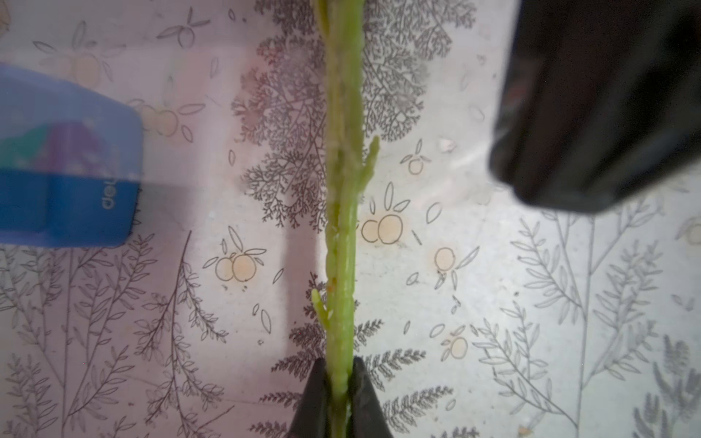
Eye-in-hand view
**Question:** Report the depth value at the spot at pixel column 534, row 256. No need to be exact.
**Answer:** 9 centimetres

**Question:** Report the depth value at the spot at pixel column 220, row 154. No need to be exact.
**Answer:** 9 centimetres

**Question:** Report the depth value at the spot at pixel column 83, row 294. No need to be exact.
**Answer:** 10 centimetres

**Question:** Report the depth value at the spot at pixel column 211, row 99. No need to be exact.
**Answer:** 9 centimetres

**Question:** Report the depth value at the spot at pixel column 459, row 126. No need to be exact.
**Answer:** 9 centimetres

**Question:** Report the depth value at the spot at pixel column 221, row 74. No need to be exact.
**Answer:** 9 centimetres

